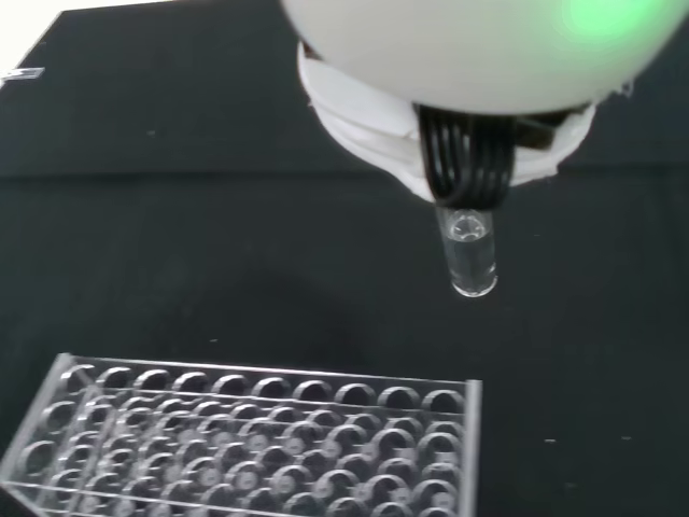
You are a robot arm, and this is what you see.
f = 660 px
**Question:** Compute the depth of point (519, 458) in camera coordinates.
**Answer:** About 39.6 centimeters.

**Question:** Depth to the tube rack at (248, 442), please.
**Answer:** About 41.3 centimeters.

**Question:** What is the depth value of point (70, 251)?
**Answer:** About 56.7 centimeters.

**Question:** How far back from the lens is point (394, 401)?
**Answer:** About 42.4 centimeters.

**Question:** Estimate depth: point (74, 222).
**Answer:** About 59.2 centimeters.

